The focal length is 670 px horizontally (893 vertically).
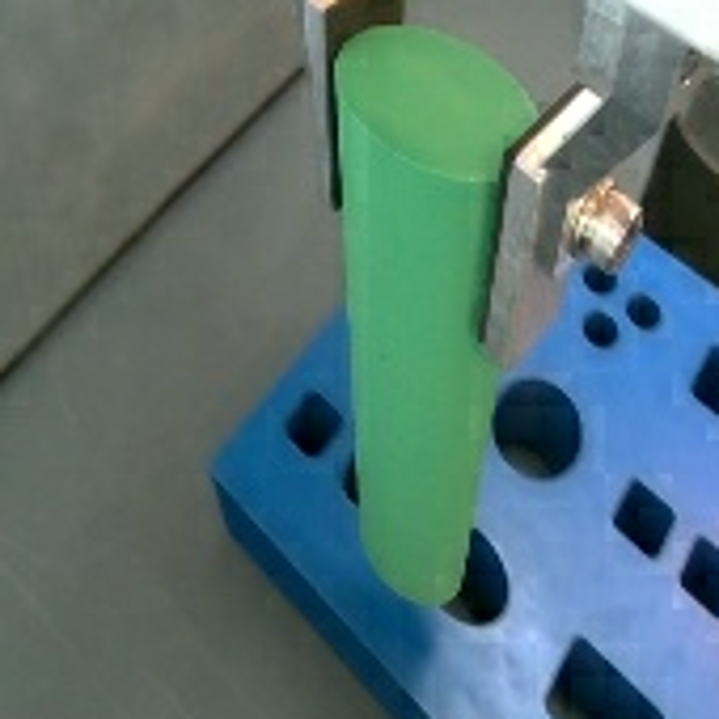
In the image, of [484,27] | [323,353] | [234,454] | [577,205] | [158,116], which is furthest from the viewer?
[484,27]

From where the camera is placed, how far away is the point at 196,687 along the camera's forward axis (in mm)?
307

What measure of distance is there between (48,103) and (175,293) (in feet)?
0.35

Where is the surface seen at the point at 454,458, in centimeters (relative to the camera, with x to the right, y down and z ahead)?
(2.6, 2.0, 18.0)

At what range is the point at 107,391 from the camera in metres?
0.38

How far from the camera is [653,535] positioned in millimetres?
302

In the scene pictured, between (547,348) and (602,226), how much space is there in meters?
0.22

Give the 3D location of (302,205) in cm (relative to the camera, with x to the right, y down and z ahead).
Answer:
(-3.7, -7.6, 44.1)

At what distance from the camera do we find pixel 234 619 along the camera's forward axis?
321 millimetres

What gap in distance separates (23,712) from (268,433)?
14.6 centimetres

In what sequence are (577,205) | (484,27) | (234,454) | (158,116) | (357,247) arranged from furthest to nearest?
(484,27), (158,116), (234,454), (357,247), (577,205)

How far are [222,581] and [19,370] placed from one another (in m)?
0.16

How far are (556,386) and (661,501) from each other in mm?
62

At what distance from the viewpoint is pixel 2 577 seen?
33.1 centimetres

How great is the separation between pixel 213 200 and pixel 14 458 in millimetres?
170

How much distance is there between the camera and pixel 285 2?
48.8 cm

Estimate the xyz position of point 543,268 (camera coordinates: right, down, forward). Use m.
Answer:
(0.035, -0.013, 0.124)

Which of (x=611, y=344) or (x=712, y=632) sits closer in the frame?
(x=712, y=632)

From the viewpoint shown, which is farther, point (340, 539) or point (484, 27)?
point (484, 27)

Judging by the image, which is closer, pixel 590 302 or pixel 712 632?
pixel 712 632

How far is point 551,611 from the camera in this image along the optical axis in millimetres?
270

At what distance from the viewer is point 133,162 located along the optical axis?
0.42 m

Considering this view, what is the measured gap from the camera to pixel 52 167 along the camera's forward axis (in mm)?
395
